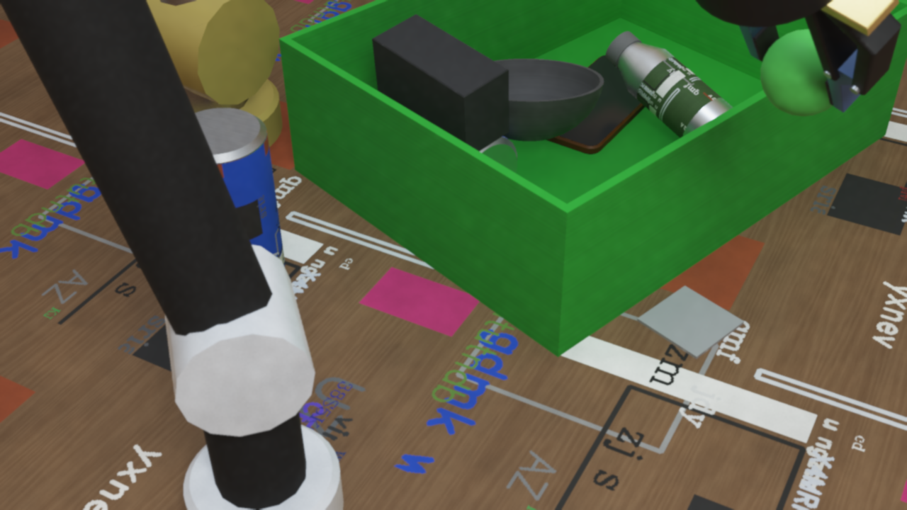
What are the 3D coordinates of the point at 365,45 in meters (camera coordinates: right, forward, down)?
(-0.070, 0.901, -0.169)

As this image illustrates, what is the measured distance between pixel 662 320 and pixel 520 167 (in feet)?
0.677

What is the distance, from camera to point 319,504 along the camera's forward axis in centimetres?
61.0

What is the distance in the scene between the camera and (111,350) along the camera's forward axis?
29.76 inches

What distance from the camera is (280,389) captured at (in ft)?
1.775

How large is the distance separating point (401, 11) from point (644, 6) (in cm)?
29.2

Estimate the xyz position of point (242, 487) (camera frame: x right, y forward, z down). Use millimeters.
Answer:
(-112, 596, 124)

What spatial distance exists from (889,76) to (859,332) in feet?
0.825

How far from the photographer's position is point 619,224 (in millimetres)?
718

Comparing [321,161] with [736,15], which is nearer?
[736,15]

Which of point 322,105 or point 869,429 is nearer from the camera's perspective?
point 869,429

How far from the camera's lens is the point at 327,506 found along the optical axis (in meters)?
0.612

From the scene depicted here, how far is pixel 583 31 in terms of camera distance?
1087mm

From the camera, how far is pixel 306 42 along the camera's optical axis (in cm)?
85.7

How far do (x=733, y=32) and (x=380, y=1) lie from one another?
13.31 inches

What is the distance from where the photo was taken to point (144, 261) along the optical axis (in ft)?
1.634

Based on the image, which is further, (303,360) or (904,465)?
(904,465)
